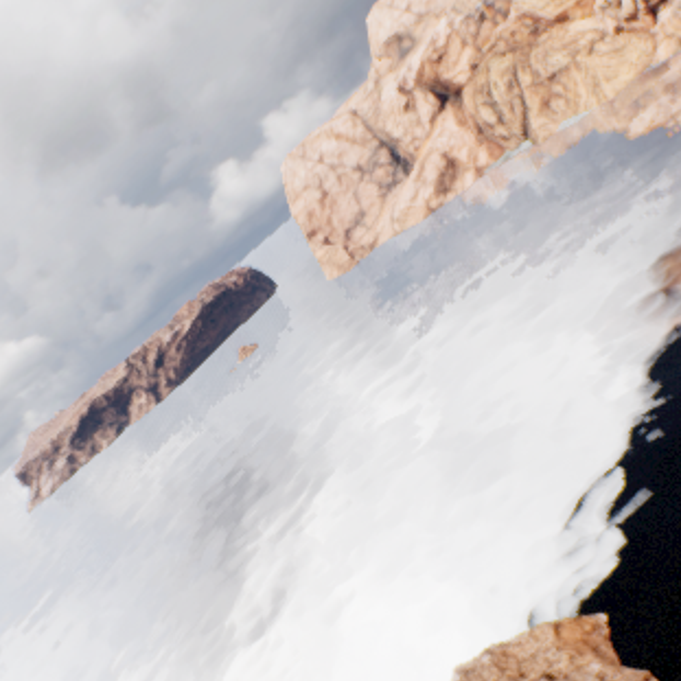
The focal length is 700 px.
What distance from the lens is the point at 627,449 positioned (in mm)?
43556

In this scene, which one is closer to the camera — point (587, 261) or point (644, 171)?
point (587, 261)

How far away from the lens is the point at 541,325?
66.8m

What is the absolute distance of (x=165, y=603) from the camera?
233ft

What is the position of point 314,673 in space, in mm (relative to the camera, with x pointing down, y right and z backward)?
(22196, -1859, -44488)

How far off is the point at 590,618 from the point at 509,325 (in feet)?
134

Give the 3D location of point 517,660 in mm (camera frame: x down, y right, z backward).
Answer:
(15529, 8410, -33299)

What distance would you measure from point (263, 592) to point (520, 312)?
37377 mm

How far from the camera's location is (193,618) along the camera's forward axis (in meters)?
63.3

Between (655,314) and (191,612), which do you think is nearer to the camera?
(655,314)

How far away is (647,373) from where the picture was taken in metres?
49.2

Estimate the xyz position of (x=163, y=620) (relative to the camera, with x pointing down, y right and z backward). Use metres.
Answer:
(28.77, -18.26, -67.59)

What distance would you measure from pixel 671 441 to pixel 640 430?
8.98 feet

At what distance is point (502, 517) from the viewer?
150 feet

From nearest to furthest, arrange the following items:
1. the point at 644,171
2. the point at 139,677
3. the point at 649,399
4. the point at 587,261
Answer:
the point at 649,399 → the point at 139,677 → the point at 587,261 → the point at 644,171

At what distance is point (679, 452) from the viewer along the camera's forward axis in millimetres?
40502

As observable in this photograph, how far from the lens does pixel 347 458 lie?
70911 mm

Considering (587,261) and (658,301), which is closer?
(658,301)

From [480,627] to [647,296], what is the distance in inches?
1252

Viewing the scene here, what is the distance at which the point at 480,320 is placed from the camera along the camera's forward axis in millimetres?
78175

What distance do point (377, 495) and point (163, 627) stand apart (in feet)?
87.6

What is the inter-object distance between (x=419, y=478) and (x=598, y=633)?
25.4 m

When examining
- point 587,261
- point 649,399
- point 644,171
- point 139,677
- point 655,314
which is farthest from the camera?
point 644,171
